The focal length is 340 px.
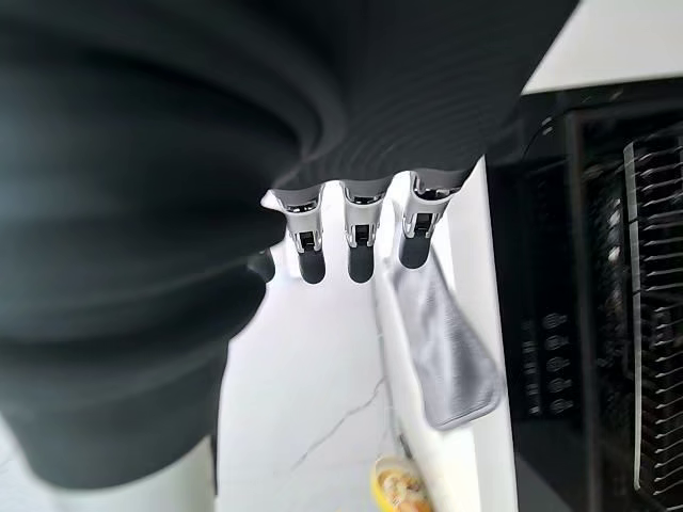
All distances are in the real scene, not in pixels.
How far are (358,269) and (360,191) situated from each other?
0.229 ft

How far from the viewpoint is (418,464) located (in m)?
0.57

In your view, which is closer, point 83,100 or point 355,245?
point 83,100

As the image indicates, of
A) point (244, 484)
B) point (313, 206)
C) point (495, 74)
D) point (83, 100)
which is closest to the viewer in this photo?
point (83, 100)

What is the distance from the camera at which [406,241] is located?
16.5cm

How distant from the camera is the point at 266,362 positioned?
0.69 metres

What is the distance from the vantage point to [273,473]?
2.253ft

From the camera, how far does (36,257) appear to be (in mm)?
48

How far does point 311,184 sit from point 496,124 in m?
0.05

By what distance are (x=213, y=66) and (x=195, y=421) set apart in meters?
0.07

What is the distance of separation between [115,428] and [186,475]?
2.3 cm

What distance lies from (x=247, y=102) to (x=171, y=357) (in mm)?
44

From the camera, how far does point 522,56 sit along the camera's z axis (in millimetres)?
63

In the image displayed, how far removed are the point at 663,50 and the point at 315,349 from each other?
627 mm

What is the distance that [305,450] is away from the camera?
2.272 feet

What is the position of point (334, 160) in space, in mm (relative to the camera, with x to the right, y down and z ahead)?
(2, -27, 81)

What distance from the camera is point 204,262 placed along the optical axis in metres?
0.06

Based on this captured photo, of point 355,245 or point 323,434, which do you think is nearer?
point 355,245

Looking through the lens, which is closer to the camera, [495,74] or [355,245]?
[495,74]

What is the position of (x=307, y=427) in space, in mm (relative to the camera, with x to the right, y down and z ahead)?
(-36, 319, 695)

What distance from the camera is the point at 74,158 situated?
0.04 m

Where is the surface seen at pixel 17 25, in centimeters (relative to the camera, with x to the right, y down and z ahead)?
(-3.6, -2.9, 3.8)

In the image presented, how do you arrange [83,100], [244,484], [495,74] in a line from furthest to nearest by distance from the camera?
[244,484], [495,74], [83,100]
